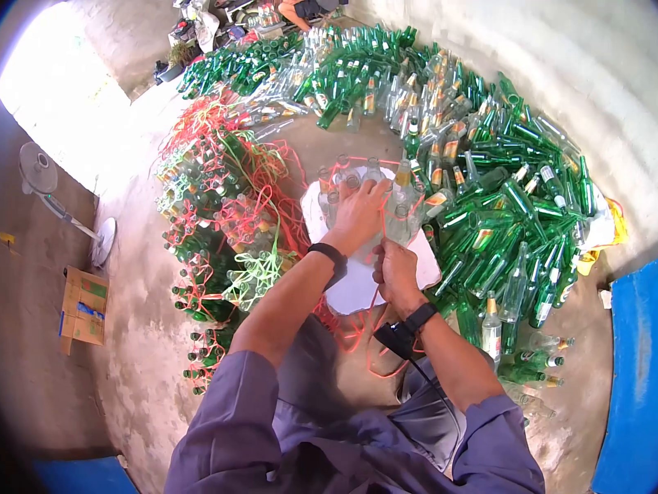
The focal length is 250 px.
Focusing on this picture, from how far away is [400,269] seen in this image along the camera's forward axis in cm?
39.8

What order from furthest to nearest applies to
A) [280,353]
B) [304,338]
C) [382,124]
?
[382,124] → [304,338] → [280,353]

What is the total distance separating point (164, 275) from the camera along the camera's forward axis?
112.0cm

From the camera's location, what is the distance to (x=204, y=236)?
941 millimetres

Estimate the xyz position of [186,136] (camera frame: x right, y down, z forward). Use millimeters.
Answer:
(-1070, -805, 1533)

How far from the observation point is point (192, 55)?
8.123 ft

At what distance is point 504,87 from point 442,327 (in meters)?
1.137

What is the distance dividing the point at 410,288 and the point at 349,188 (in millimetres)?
252

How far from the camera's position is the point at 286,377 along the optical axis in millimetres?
420

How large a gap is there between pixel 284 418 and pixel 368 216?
1.351ft

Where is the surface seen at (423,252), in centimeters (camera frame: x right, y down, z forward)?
(27.6, 1.6, 70.5)

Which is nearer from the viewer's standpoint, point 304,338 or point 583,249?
point 304,338

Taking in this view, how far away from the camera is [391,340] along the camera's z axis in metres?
0.379

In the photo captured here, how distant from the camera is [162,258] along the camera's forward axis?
1.157 meters

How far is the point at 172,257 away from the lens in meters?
1.117

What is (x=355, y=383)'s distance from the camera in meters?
0.793

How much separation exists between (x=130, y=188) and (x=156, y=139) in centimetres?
51.1

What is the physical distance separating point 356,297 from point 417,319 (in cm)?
34.0

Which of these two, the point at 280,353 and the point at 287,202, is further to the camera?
the point at 287,202

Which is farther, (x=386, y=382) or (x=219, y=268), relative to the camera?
(x=219, y=268)

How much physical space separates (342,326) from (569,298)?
0.955m

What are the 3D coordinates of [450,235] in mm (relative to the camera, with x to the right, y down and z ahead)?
(445, -42, 857)

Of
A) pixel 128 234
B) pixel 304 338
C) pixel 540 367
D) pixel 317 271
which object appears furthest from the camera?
pixel 128 234
